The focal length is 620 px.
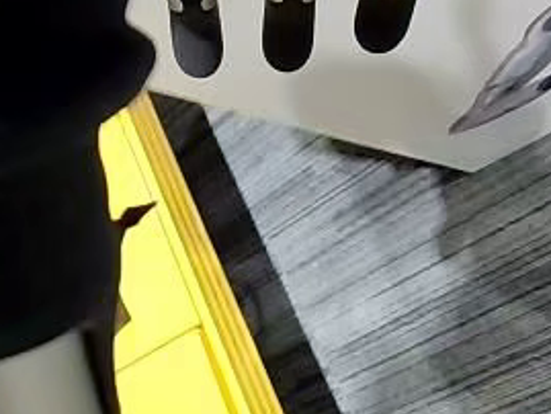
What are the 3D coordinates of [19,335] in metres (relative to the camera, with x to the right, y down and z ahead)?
(-0.025, 0.012, 0.060)

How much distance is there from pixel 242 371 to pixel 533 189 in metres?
0.294

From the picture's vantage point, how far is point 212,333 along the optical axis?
48.7 cm

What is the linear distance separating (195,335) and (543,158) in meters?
0.331

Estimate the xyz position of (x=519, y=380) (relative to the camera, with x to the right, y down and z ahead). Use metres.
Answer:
(0.209, 0.148, 0.550)

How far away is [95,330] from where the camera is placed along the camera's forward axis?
68 mm

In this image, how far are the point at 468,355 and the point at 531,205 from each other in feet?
0.480

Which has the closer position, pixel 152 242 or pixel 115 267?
pixel 115 267

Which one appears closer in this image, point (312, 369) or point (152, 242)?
point (152, 242)

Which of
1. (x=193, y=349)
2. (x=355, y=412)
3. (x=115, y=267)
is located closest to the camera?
(x=115, y=267)

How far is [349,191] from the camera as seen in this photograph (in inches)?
24.93

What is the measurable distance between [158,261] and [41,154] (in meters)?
0.454

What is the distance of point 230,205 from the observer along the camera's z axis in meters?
0.710

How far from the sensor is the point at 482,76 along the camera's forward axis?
0.334m

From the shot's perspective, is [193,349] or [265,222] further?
[265,222]

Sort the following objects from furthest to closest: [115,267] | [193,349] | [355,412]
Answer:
1. [355,412]
2. [193,349]
3. [115,267]

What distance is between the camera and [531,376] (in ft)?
1.789

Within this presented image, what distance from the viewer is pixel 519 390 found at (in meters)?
0.550

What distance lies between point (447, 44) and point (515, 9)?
3.1 cm

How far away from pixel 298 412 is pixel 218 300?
0.725ft

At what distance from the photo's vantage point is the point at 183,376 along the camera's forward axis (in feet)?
1.576

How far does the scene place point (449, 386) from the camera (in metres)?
0.581

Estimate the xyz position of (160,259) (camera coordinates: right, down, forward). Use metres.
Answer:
(-0.094, 0.042, 0.500)
